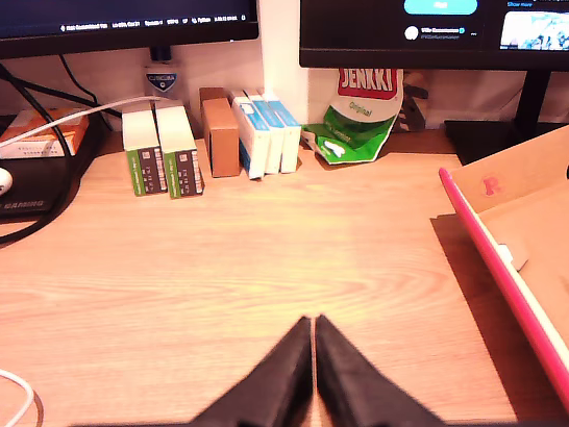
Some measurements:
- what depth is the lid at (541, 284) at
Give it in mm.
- It's roughly 304 millimetres from the lens.
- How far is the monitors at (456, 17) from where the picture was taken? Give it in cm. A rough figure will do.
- It's about 45 centimetres away.
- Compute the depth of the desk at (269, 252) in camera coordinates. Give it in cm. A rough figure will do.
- The desk at (269, 252) sits about 39 centimetres away.
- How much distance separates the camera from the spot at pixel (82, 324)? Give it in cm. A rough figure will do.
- Around 32 centimetres.
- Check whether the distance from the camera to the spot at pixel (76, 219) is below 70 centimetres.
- Yes.
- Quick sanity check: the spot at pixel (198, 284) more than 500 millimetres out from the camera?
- No.
